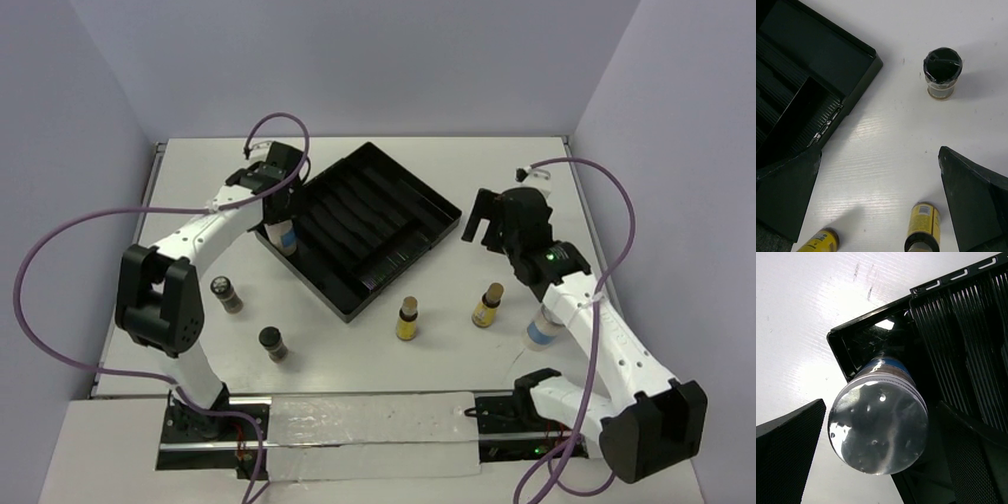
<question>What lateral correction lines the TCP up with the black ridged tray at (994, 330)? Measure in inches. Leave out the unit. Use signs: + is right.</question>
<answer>+5.0</answer>
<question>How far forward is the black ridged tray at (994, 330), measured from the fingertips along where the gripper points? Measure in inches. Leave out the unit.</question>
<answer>4.5</answer>
